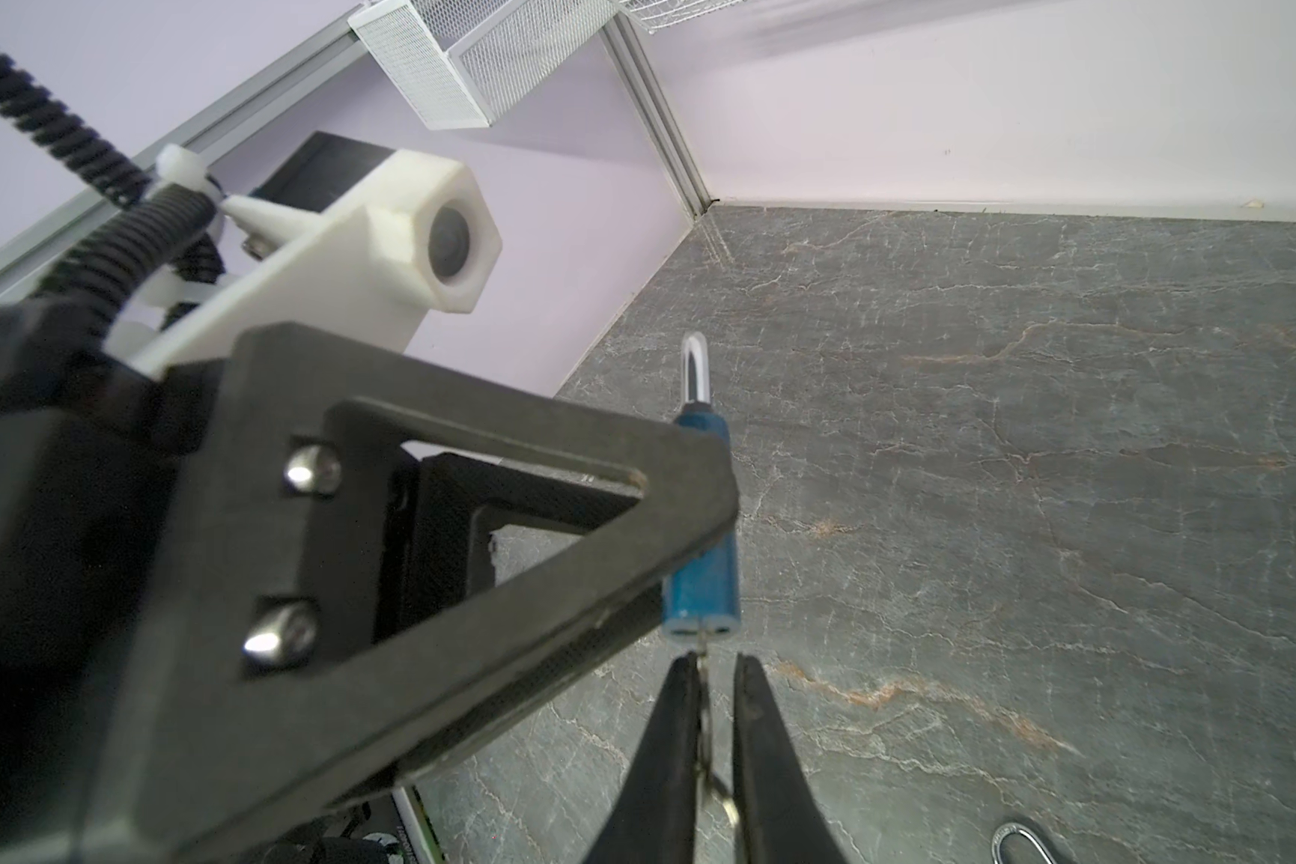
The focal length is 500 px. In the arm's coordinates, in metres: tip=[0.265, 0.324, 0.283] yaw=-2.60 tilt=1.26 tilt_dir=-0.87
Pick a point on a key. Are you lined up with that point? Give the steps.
Key: at (702, 660)
Where the gripper would land if lowered straight down: (707, 685)
Error right in the image ≈ 0.002 m
Error up in the image ≈ 0.002 m
Image right, in the arm's axes = (cos(yaw), sin(yaw)) = (cos(-2.60), sin(-2.60)) = (-0.857, -0.516)
Image up, in the arm's axes = (-sin(yaw), cos(yaw)) = (0.516, -0.857)
Move = error right * image right + error up * image up = 0.002 * (-0.857, -0.516) + 0.002 * (0.516, -0.857) = (-0.001, -0.003) m
Target = tip + move = (0.265, 0.324) + (-0.001, -0.003) = (0.264, 0.321) m
Distance to move = sqrt((-0.001)^2 + (-0.003)^2) = 0.003 m
Lined up (within 0.02 m)? 0.003 < 0.02, so yes
